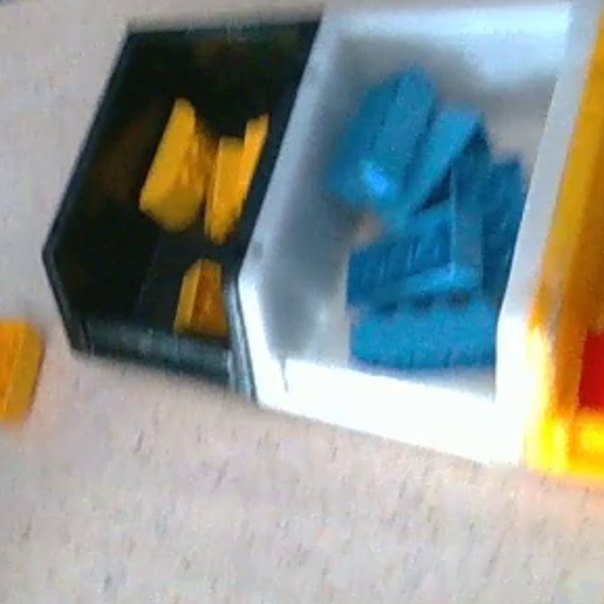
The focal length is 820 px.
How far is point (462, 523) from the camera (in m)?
0.35
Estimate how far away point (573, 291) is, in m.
0.29
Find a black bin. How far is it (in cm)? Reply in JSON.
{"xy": [138, 210], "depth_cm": 46.5}
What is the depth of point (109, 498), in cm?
44.6
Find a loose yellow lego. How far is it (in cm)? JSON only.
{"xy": [7, 368], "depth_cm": 49.0}
